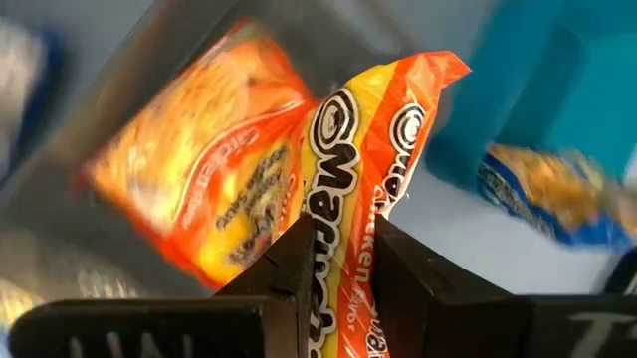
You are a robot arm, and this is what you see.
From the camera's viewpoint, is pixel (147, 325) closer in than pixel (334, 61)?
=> Yep.
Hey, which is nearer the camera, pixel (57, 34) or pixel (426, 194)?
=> Pixel (57, 34).
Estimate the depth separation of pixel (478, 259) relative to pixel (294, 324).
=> 23.8 cm.
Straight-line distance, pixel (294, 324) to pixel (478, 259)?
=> 28.7 cm.
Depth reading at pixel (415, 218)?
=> 27.2 cm.
